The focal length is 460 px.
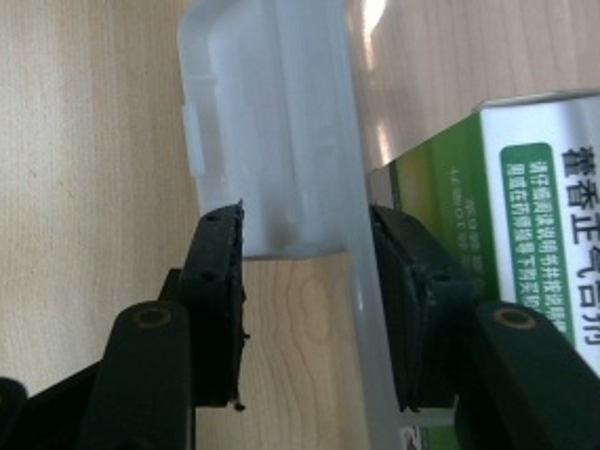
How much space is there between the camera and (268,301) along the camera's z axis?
0.175 m

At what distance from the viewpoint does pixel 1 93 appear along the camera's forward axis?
0.561 feet

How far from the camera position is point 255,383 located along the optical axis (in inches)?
6.86

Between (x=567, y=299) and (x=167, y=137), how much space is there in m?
0.142

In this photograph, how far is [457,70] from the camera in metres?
0.179

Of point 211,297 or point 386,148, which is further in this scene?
point 386,148

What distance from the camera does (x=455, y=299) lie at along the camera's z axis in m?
0.072

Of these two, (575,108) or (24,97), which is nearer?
(575,108)

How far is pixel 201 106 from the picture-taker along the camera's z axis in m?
0.106

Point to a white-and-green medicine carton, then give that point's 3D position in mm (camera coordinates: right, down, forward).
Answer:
(556,257), at (44, 6, 83)

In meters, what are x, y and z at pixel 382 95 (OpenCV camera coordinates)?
(0.031, -0.050, 0.177)

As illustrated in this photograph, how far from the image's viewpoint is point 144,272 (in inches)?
6.82

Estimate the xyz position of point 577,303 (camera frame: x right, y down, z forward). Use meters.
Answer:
(0.048, 0.014, 0.083)

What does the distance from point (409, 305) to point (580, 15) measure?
16.5 centimetres

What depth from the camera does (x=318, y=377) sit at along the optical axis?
0.175 meters

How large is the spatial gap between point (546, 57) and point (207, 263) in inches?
6.50

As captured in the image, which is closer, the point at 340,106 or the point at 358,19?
the point at 340,106

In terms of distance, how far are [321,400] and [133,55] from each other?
0.498ft
